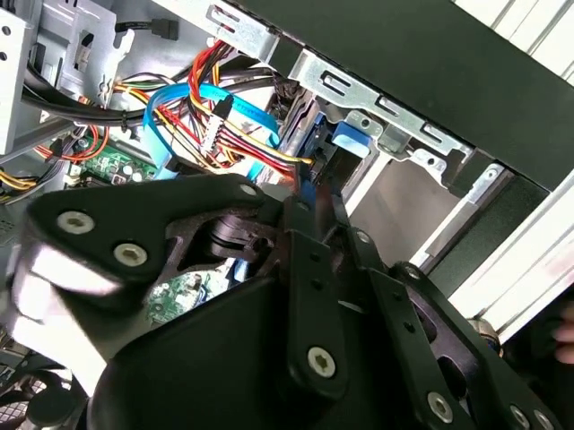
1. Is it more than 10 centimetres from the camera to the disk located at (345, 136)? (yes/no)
yes
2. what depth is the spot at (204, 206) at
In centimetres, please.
Its depth is about 9.4 centimetres.
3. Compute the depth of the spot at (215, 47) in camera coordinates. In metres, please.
The depth is 0.172 metres.
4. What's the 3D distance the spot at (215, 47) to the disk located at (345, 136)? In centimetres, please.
Looks like 7.9 centimetres.
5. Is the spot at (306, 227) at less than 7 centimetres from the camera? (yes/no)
no
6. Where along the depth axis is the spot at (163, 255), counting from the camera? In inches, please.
Roughly 2.9 inches.
